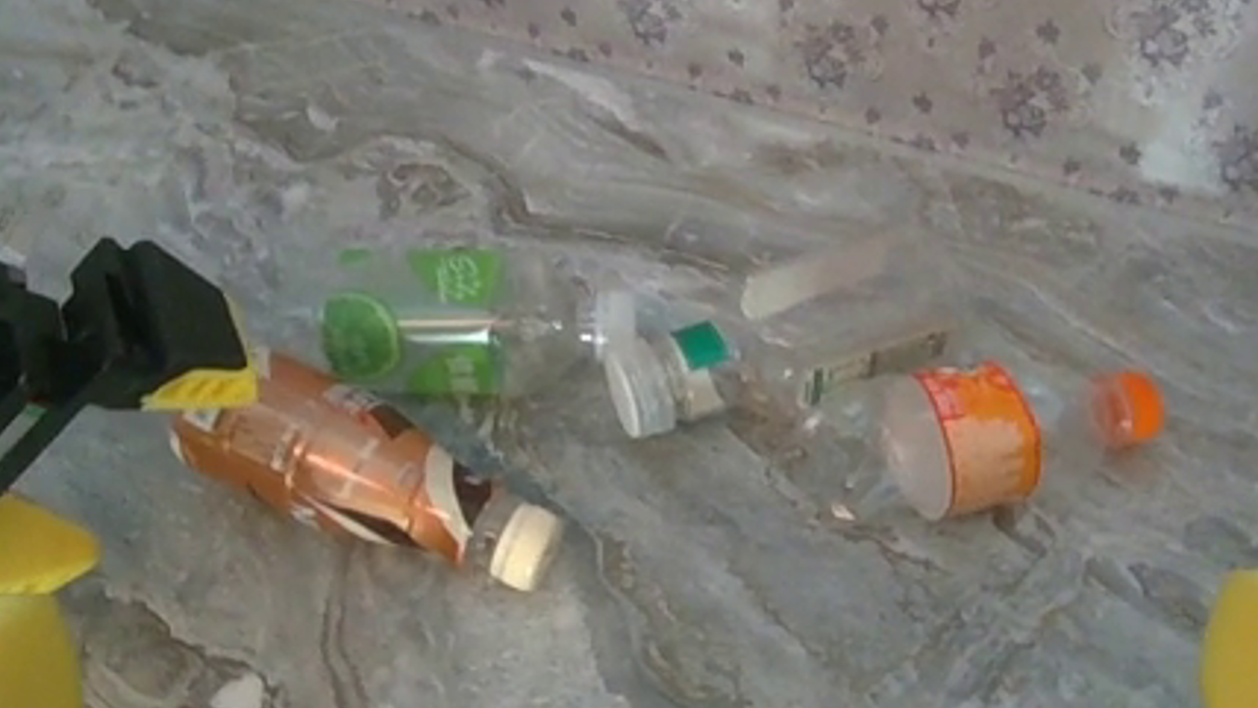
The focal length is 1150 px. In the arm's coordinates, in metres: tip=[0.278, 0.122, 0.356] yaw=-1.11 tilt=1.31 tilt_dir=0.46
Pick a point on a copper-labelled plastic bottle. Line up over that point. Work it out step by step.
Copper-labelled plastic bottle: pixel (345, 462)
Going straight down, the gripper lands: below the picture
Error right in the picture ≈ -0.120 m
Error up in the picture ≈ 0.233 m
Picture right, in the arm's axes = (cos(yaw), sin(yaw)) = (cos(-1.11), sin(-1.11)) = (0.445, -0.896)
Picture up, in the arm's axes = (-sin(yaw), cos(yaw)) = (0.896, 0.445)
Move = error right × picture right + error up × picture up = -0.120 × (0.445, -0.896) + 0.233 × (0.896, 0.445) = (0.155, 0.211) m
New position = tip + move = (0.278, 0.122) + (0.155, 0.211) = (0.433, 0.333) m
Length of the move = √(0.155² + 0.211²) = 0.262 m
Lined up before moving (within 0.02 m)? 0.262 ≥ 0.02, so no
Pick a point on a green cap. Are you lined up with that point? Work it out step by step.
Green cap: pixel (701, 348)
Going straight down, the gripper lands: below the picture
Error right in the picture ≈ 0.023 m
Error up in the picture ≈ 0.288 m
Picture right, in the arm's axes = (cos(yaw), sin(yaw)) = (cos(-1.11), sin(-1.11)) = (0.445, -0.896)
Picture up, in the arm's axes = (-sin(yaw), cos(yaw)) = (0.896, 0.445)
Move = error right × picture right + error up × picture up = 0.023 × (0.445, -0.896) + 0.288 × (0.896, 0.445) = (0.268, 0.108) m
New position = tip + move = (0.278, 0.122) + (0.268, 0.108) = (0.546, 0.230) m
Length of the move = √(0.268² + 0.108²) = 0.289 m
Lined up (within 0.02 m)? 0.289 ≥ 0.02, so no
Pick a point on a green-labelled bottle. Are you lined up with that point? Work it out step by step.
Green-labelled bottle: pixel (418, 327)
Going straight down, the gripper lands: below the picture
Error right in the picture ≈ -0.099 m
Error up in the picture ≈ 0.302 m
Picture right, in the arm's axes = (cos(yaw), sin(yaw)) = (cos(-1.11), sin(-1.11)) = (0.445, -0.896)
Picture up, in the arm's axes = (-sin(yaw), cos(yaw)) = (0.896, 0.445)
Move = error right × picture right + error up × picture up = -0.099 × (0.445, -0.896) + 0.302 × (0.896, 0.445) = (0.227, 0.223) m
New position = tip + move = (0.278, 0.122) + (0.227, 0.223) = (0.505, 0.345) m
Length of the move = √(0.227² + 0.223²) = 0.318 m
Lined up (within 0.02 m)? 0.318 ≥ 0.02, so no
